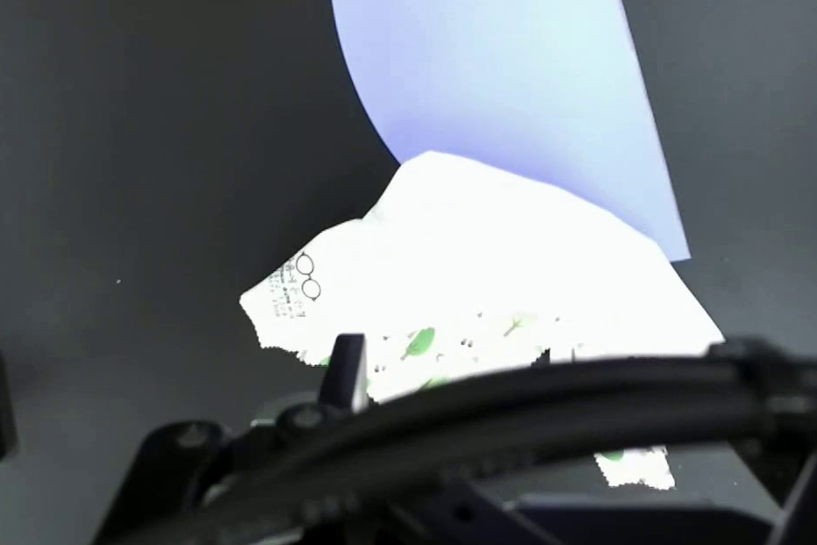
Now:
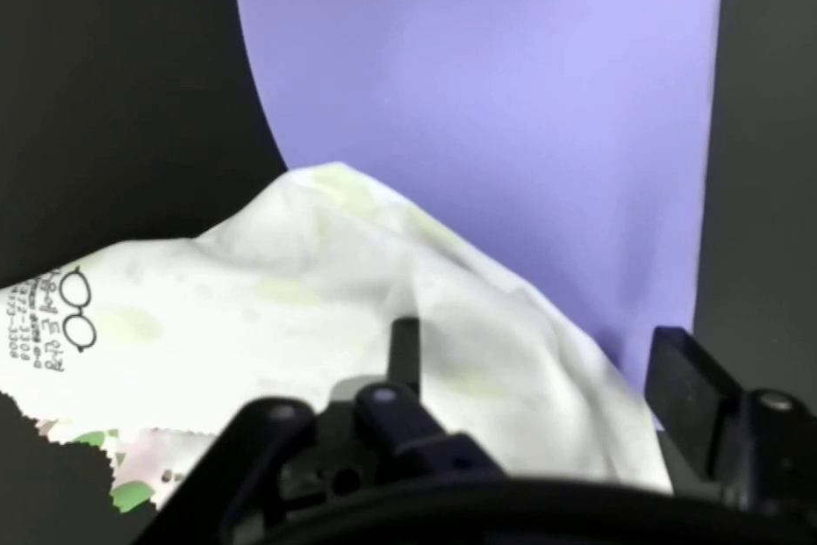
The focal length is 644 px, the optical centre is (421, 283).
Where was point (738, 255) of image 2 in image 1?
[681, 126]
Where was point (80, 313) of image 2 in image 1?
[310, 278]
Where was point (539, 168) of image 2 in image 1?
[541, 113]
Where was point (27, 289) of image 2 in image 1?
[278, 273]
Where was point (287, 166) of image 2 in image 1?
[399, 161]
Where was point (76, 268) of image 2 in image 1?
[302, 252]
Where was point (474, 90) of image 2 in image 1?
[489, 81]
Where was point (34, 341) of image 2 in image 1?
[287, 303]
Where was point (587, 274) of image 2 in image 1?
[591, 167]
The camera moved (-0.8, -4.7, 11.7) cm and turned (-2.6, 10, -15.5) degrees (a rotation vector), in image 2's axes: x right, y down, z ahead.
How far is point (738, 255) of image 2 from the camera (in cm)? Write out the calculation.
Match in image 1: (681, 126)
Lens distortion: small
Without the rotation = (681, 126) rotated by (2.6, -10, 15.5) degrees = (595, 162)
Disparity in x = 595 - 738 = -143 px
Pixels from centre = 595 - 421 = 174 px
Depth = (focal length × move right - pixels from centre × move ahead) / disparity = (644 × (-0.8) - 174 × 11.7) / (-143) = (-515.2 - 2035.8) / (-143) = -2551 / (-143) = 17.8 cm
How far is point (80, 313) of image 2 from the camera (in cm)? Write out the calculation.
Match in image 1: (310, 278)
Lens distortion: small
Without the rotation = (310, 278) rotated by (2.6, -10, 15.5) degrees = (200, 202)
Disparity in x = 200 - 80 = 120 px
Pixels from centre = 200 - 421 = -221 px
Depth = (focal length × move right - pixels from centre × move ahead) / disparity = (644 × (-0.8) - (-221) × 11.7) / 120 = (-515.2 - (-2585.7)) / 120 = 2070.5 / 120 = 17.3 cm
